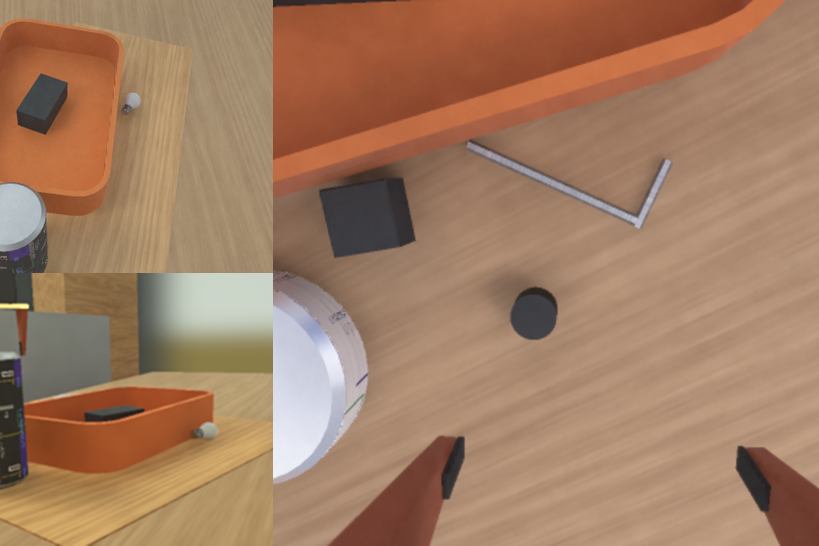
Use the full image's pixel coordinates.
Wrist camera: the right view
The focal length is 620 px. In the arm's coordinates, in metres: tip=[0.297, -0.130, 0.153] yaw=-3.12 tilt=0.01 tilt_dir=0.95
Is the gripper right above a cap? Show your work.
Cap: pixel (535, 314)
Spot straight below the gripper: (588, 339)
Gap right in the picture ≈ -0.023 m
Gap up in the picture ≈ 0.014 m
Picture right, in the arm's axes = (cos(yaw), sin(yaw)) = (cos(-3.12), sin(-3.12)) = (-1.000, -0.022)
Picture up, in the arm's axes = (-sin(yaw), cos(yaw)) = (0.022, -1.000)
Move = gap right × picture right + gap up × picture up = -0.023 × (-1.000, -0.022) + 0.014 × (0.022, -1.000) = (0.023, -0.013) m
Goal = tip + move = (0.297, -0.130) + (0.023, -0.013) = (0.320, -0.143) m
Length of the move = √(0.023² + (-0.013)²) = 0.026 m
Lined up (within 0.02 m)? 0.026 ≥ 0.02, so no
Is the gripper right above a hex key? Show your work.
Hex key: pixel (576, 192)
Spot straight below the gripper: (588, 339)
Gap right in the picture ≈ -0.008 m
Gap up in the picture ≈ 0.061 m
Picture right, in the arm's axes = (cos(yaw), sin(yaw)) = (cos(-3.12), sin(-3.12)) = (-1.000, -0.022)
Picture up, in the arm's axes = (-sin(yaw), cos(yaw)) = (0.022, -1.000)
Move = gap right × picture right + gap up × picture up = -0.008 × (-1.000, -0.022) + 0.061 × (0.022, -1.000) = (0.009, -0.061) m
Goal = tip + move = (0.297, -0.130) + (0.009, -0.061) = (0.306, -0.191) m
Length of the move = √(0.009² + (-0.061)²) = 0.062 m
Lined up (within 0.02 m)? 0.062 ≥ 0.02, so no
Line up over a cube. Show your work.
Cube: pixel (367, 217)
Spot straight below the gripper: (588, 339)
Gap right in the picture ≈ -0.085 m
Gap up in the picture ≈ 0.051 m
Picture right, in the arm's axes = (cos(yaw), sin(yaw)) = (cos(-3.12), sin(-3.12)) = (-1.000, -0.022)
Picture up, in the arm's axes = (-sin(yaw), cos(yaw)) = (0.022, -1.000)
Move = gap right × picture right + gap up × picture up = -0.085 × (-1.000, -0.022) + 0.051 × (0.022, -1.000) = (0.086, -0.049) m
Goal = tip + move = (0.297, -0.130) + (0.086, -0.049) = (0.383, -0.179) m
Length of the move = √(0.086² + (-0.049)²) = 0.099 m
Lined up before moving (within 0.02 m)? 0.099 ≥ 0.02, so no
